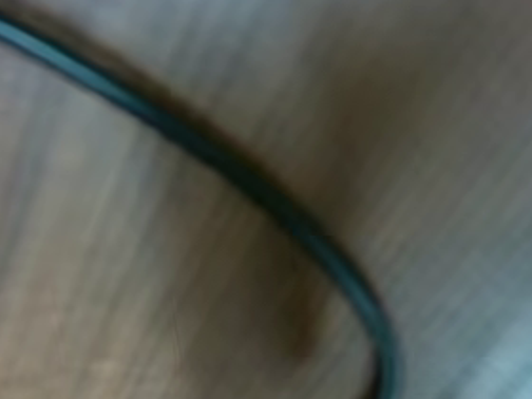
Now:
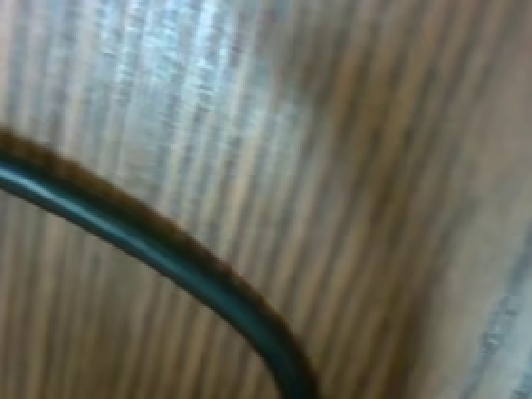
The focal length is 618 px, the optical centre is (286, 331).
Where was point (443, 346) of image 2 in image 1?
[495, 365]
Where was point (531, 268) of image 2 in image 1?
out of view
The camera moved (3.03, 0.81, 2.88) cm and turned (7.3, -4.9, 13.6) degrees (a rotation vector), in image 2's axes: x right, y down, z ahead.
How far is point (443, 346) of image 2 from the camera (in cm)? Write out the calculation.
Same point in image 1: (495, 365)
Lens distortion: small
Without the rotation = (495, 365) rotated by (-7.3, 4.9, -13.6) degrees = (570, 388)
Disparity in x = 570 − 443 = 127 px
Pixels from centre = 570 − 286 = 284 px
Depth = (focal length × move right − pixels from centre × move ahead) ÷ disparity = (618 × 3.03 − 284 × 2.88) ÷ 127 = (1872.54 − 817.92) ÷ 127 = 1054.62 ÷ 127 = 8.3 cm
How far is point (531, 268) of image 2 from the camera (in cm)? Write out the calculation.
Same point in image 1: out of view, so can't triangulate
Depth by eye ≈ 7.8 cm
